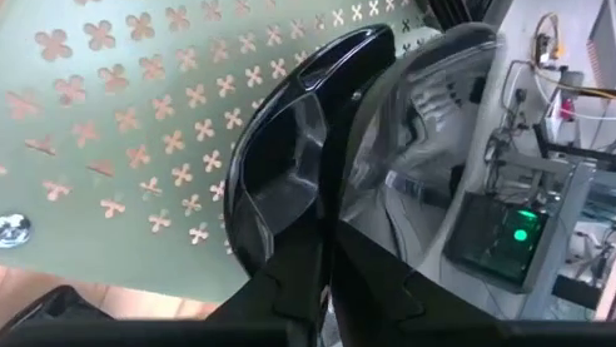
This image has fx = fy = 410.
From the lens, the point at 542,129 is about 3.2 meters away.
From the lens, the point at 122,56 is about 0.1 meters away.
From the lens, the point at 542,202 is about 2.8 meters away.
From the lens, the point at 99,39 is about 0.1 meters away.
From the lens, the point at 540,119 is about 3.2 meters away.
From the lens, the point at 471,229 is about 2.7 meters away.
